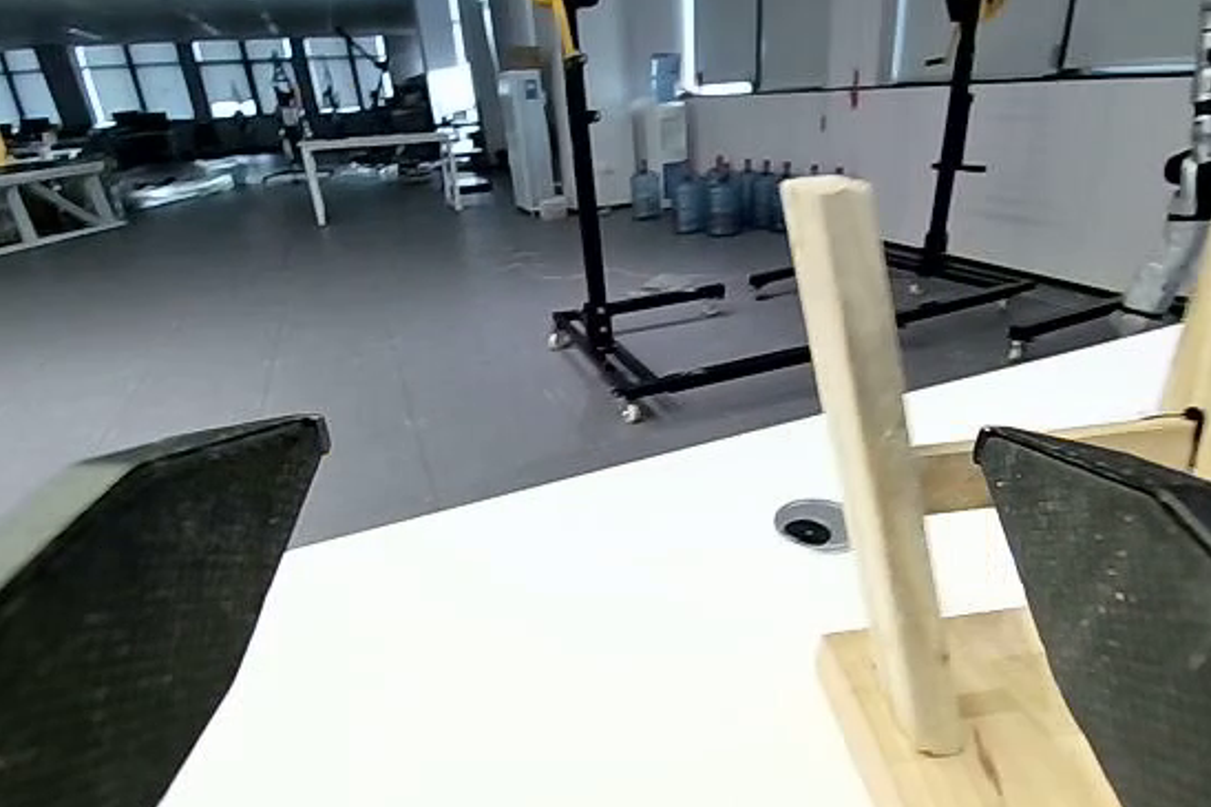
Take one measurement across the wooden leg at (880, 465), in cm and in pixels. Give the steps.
Real span ≈ 2.3 cm
Endpoints: (841, 472), (911, 460)
Span in the image = √((911 - 841)² + (472 - 460)²) = 71 px
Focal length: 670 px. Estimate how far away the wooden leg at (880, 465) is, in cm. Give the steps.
Distance from the camera = focal length · real span / span in the image = 670 · 2.3 / 71 = 21.7 cm
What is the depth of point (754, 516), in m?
0.433
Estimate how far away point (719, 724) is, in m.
0.296
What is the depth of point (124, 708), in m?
0.063
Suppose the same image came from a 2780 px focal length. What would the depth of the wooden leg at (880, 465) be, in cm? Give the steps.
Distance from the camera = focal length · real span / span in the image = 2780 · 2.3 / 71 = 90.1 cm
